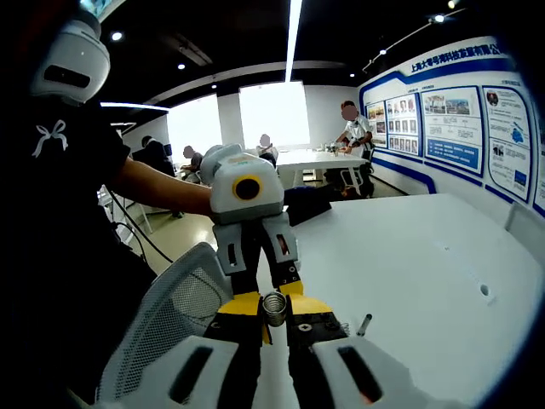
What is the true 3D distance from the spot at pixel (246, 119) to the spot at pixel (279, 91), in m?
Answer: 1.15
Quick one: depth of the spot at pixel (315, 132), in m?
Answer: 4.23
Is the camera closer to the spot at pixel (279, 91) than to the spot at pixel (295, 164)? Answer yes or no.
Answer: No
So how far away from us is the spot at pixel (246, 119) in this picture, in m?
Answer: 4.20
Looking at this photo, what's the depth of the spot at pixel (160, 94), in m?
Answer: 3.01
